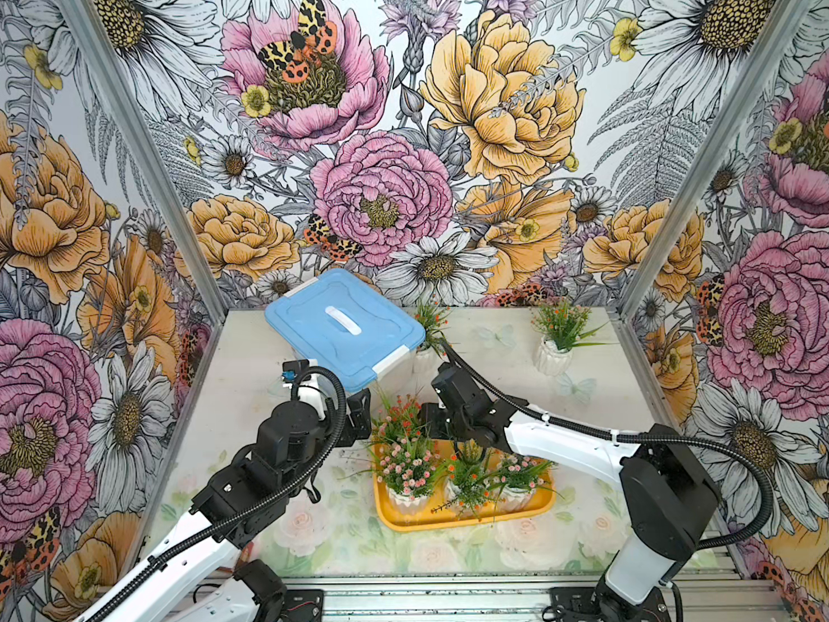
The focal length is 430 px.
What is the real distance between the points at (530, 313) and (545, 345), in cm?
8.8
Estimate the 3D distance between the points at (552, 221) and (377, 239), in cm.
44.6
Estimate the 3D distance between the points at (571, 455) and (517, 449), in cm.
8.8
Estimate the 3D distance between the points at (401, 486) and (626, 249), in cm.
86.3
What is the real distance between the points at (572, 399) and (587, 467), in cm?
55.3
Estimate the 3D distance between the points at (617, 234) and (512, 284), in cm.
29.2
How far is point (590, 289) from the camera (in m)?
1.241
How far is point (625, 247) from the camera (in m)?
1.122
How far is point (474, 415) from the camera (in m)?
0.690
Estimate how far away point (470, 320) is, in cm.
121.5
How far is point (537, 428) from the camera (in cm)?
59.2
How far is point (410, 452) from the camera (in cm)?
78.5
